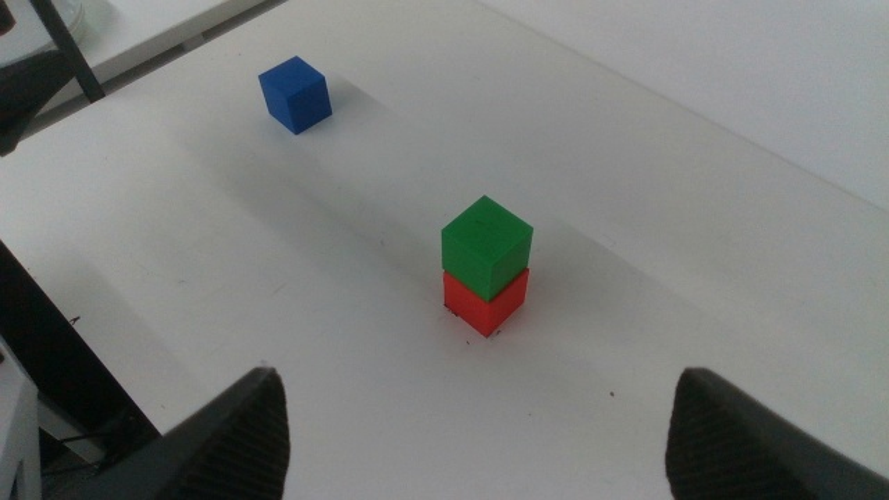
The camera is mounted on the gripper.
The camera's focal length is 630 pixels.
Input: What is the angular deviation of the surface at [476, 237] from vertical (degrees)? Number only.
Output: 88
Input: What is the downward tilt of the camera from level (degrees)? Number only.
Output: 55
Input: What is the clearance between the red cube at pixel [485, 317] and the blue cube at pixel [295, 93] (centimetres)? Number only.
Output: 25.7
